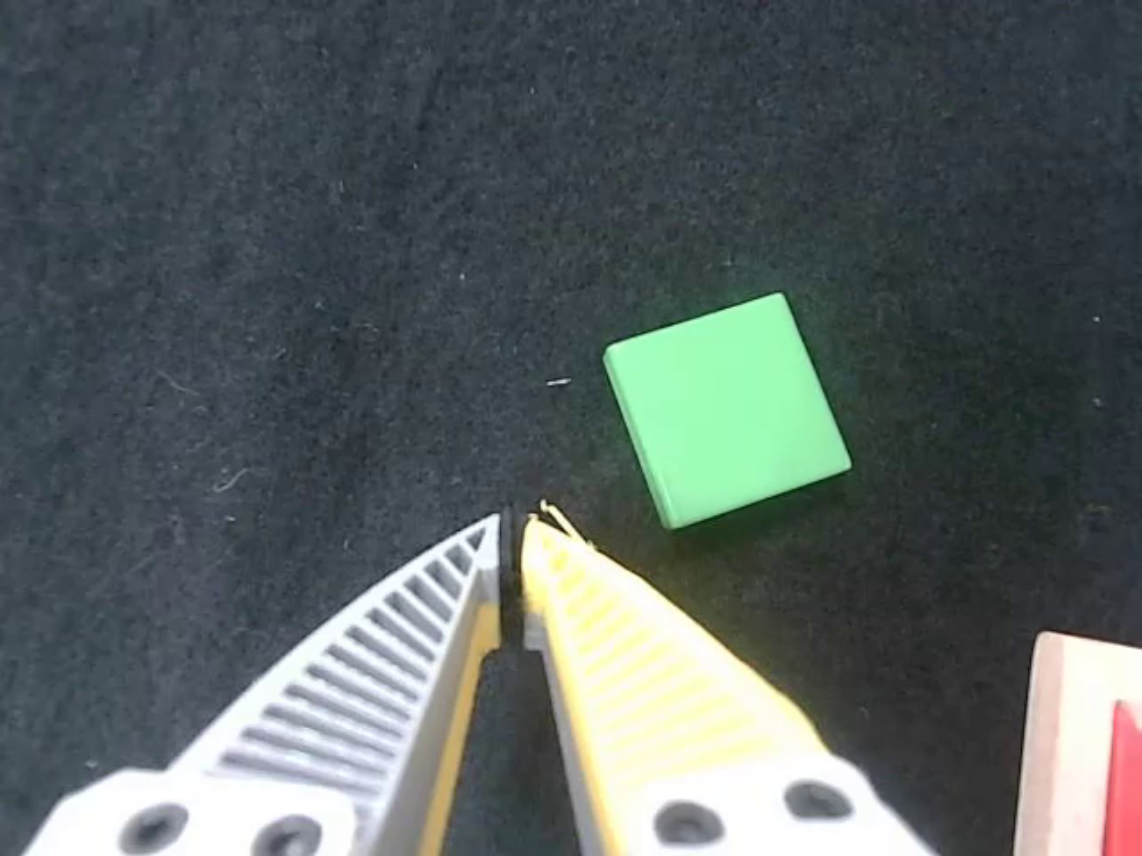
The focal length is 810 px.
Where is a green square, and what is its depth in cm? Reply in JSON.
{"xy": [727, 411], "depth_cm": 14.5}
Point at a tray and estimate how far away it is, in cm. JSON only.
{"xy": [1071, 751], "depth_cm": 14.1}
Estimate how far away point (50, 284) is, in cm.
15.1
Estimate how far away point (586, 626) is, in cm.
10.7
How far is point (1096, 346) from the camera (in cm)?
16.0
